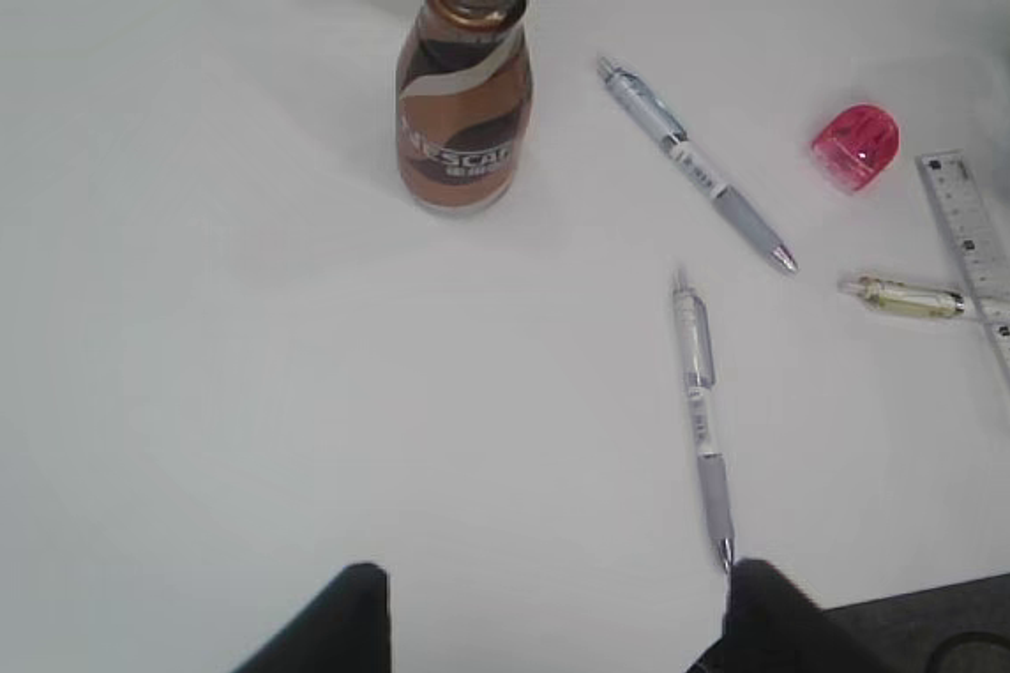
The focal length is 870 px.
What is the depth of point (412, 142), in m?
0.369
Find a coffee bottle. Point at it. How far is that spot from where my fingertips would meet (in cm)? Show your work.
Where the fingertips would meet: pixel (559, 624), depth ≈ 12.0 cm
Coffee bottle: pixel (463, 78), depth ≈ 32.2 cm
Forward = object depth − fingertip depth = 32.2 − 12.0 = 20.2 cm
Right of the fingertips ≈ -3.2 cm
Down from the fingertips ≈ -14.9 cm
Straight-line distance = √(forward² + right² + down²) = √(20.2² + (-3.2)² + (-14.9)²) = 25.3 cm
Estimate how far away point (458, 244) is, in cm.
42.2
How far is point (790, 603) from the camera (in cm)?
10.3
